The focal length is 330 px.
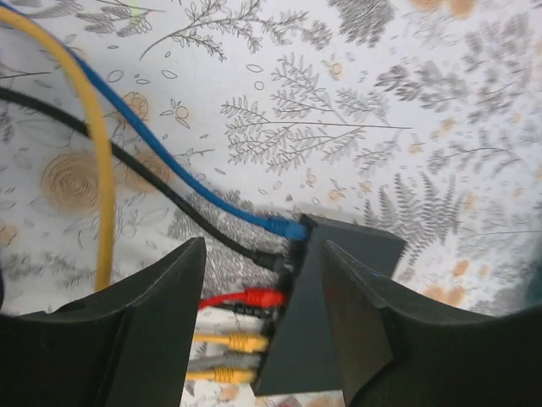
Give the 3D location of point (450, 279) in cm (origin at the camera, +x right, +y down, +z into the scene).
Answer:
(21.2, 8.2, 37.3)

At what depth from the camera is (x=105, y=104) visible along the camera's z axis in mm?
192

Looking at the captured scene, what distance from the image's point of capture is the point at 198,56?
0.667 ft

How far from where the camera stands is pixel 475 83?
298mm

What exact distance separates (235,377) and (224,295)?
0.256ft

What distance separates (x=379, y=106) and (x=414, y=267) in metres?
0.17

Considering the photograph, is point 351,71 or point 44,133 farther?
point 351,71

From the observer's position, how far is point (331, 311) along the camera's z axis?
0.397 feet

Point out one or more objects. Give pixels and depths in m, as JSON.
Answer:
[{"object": "switch", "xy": [306, 331], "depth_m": 0.275}]

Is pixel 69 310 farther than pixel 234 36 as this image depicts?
No

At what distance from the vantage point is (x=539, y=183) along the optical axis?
1.260 feet

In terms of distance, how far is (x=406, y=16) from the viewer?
25.1 centimetres

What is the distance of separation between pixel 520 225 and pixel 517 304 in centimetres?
13.1

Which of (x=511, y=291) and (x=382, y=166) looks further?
(x=511, y=291)

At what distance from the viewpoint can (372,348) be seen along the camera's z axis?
76mm

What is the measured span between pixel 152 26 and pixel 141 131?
0.196 feet

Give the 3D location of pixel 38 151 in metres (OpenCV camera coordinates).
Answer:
(-0.128, -0.031, 0.186)

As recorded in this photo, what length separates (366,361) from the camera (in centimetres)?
8.1
